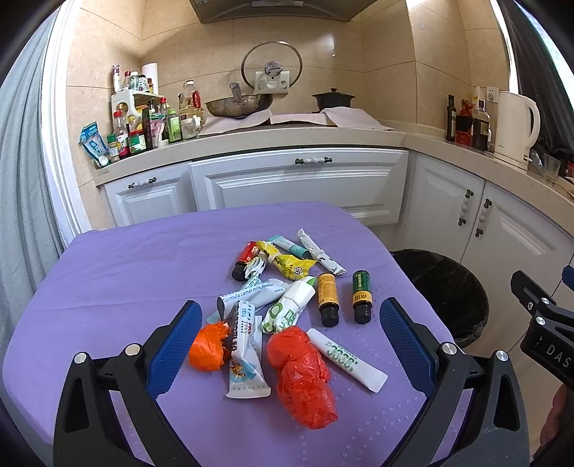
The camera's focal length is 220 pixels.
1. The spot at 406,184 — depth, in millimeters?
791 millimeters
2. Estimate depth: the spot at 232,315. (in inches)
8.5 inches
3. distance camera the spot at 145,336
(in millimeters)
211 millimeters
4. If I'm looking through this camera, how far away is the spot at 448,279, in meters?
0.427 meters
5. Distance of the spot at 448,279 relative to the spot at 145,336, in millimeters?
605 millimeters
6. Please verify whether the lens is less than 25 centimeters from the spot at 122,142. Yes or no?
no
